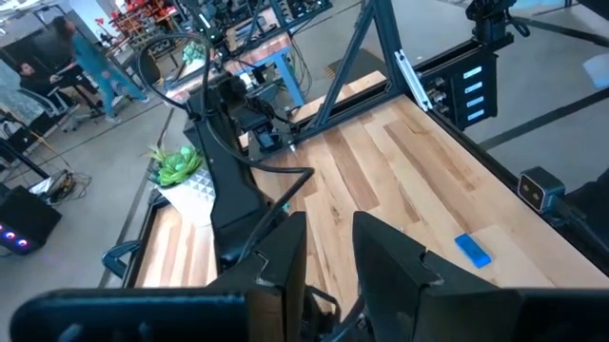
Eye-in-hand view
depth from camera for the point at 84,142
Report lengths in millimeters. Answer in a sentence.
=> The camera is separated from the point at 84,142 by 4935 mm.
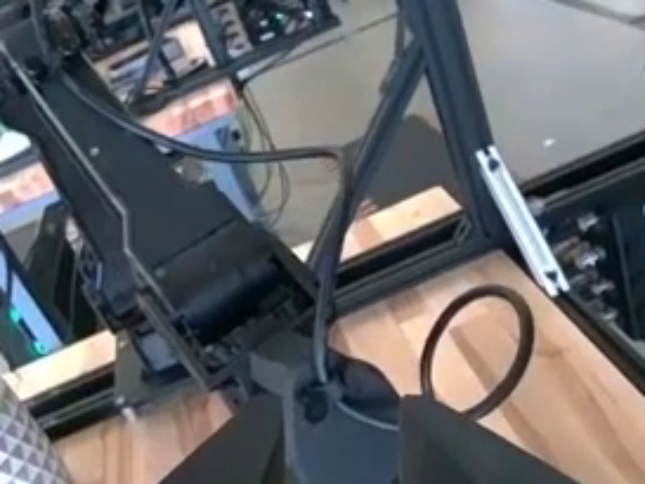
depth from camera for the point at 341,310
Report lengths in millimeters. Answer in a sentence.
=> The camera is separated from the point at 341,310 by 793 mm.
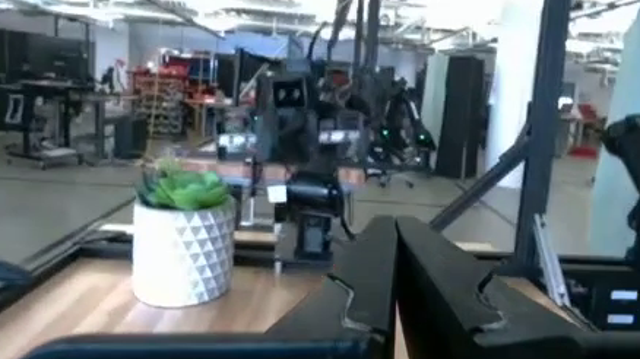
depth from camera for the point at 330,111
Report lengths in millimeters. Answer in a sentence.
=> The camera is separated from the point at 330,111 by 614 mm.
